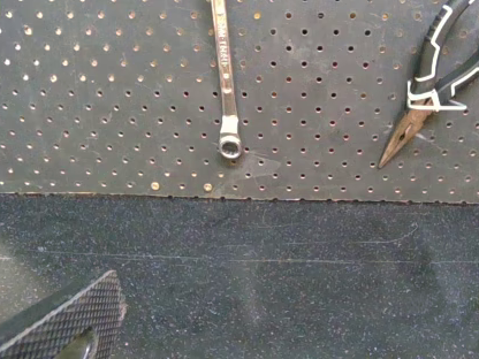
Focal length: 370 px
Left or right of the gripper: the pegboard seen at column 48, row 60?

left

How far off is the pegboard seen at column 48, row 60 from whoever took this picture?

about 32.4 centimeters

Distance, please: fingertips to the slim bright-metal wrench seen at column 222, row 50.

about 24.4 centimeters

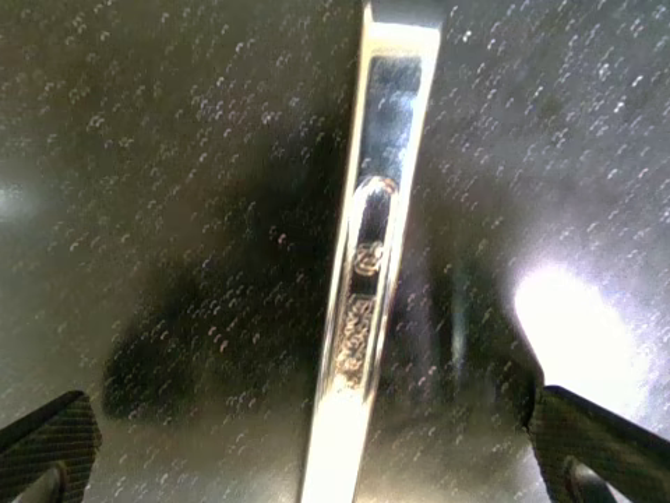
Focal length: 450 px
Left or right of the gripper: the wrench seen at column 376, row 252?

right

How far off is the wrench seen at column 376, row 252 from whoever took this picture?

about 9.4 centimeters

